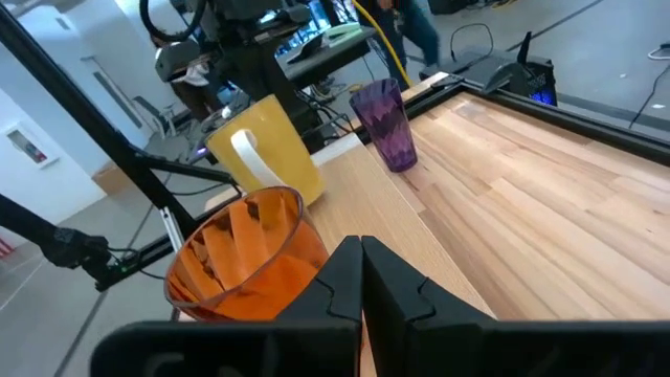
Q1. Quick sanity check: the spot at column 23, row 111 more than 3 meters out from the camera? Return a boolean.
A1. true

